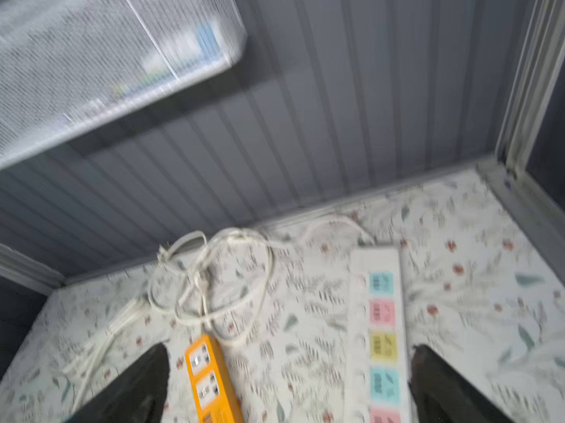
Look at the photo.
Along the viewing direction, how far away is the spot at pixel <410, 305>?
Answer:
38.5 centimeters
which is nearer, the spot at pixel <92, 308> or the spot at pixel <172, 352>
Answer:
the spot at pixel <172, 352>
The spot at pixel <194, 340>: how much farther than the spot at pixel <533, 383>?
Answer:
20.6 centimeters
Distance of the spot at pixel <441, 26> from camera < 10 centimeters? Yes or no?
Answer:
no
